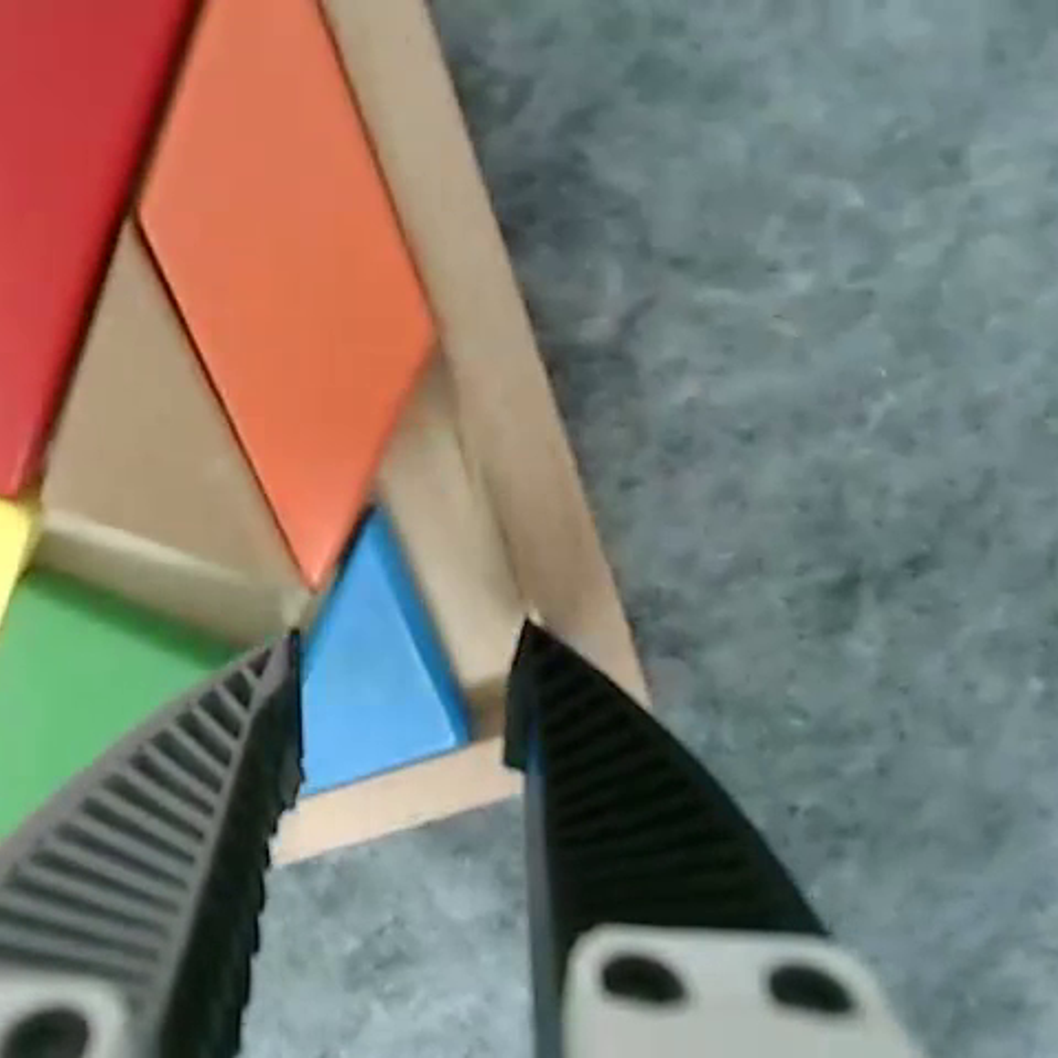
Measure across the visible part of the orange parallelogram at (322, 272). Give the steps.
Actual span ≈ 2.6 cm
Edge pixels: (184, 322), (403, 243)
Apparent span = √((403 - 184)² + (322 - 243)²) = 233 px
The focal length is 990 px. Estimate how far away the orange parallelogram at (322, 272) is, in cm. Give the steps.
Depth = focal length · actual span / apparent span = 990 · 2.6 / 233 = 11.0 cm
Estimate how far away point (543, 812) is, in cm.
9.3
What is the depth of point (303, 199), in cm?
10.8
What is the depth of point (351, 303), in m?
0.113
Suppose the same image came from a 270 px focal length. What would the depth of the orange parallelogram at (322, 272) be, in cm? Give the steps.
Depth = focal length · actual span / apparent span = 270 · 2.6 / 233 = 3.0 cm
